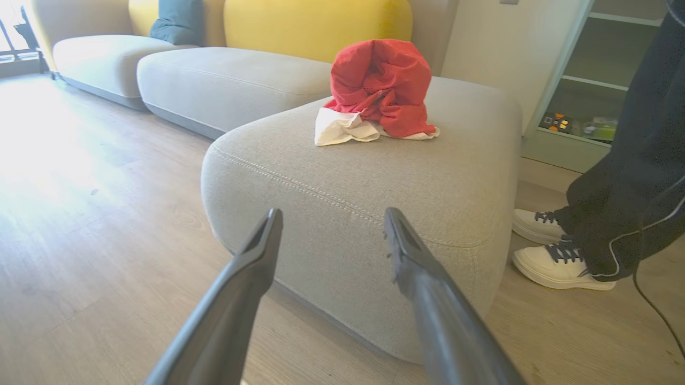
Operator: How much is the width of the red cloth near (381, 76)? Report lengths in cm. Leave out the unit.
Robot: 17.3
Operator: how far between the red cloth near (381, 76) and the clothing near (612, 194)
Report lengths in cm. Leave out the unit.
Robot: 60.7
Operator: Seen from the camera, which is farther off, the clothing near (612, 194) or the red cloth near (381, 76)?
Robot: clothing
